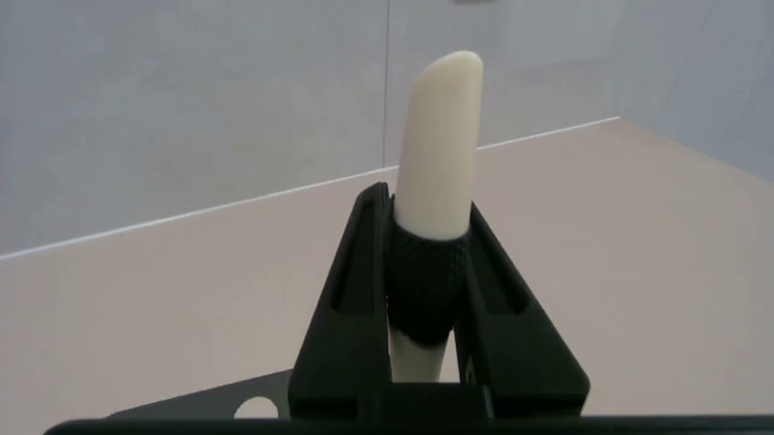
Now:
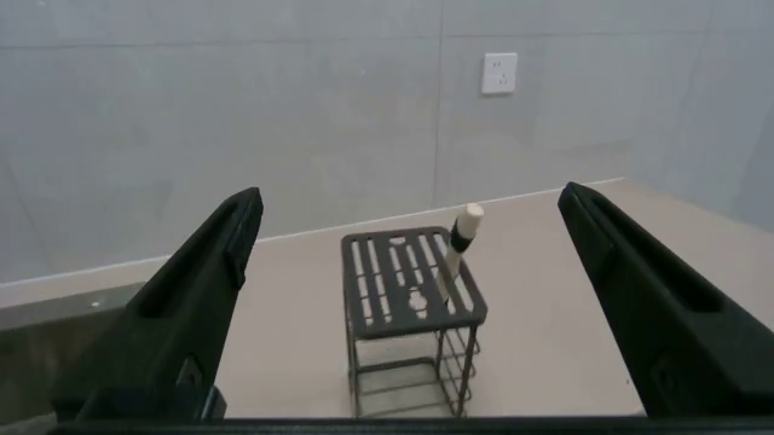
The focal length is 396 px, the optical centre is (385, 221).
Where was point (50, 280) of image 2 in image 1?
out of view
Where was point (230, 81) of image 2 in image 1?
out of view
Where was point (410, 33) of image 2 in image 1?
out of view
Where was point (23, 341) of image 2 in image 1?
out of view
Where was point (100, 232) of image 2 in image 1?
out of view
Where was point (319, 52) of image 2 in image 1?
out of view
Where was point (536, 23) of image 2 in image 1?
out of view
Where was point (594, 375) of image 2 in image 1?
out of view
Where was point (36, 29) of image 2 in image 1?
out of view
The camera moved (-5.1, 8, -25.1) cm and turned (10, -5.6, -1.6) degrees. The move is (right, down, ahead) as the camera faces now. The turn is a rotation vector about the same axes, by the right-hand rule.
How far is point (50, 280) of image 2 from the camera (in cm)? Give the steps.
Match in image 1: out of view, so can't triangulate
Estimated depth ~ 71.9 cm
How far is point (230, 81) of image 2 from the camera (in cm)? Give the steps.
Match in image 1: out of view, so can't triangulate
Estimated depth ~ 71.6 cm
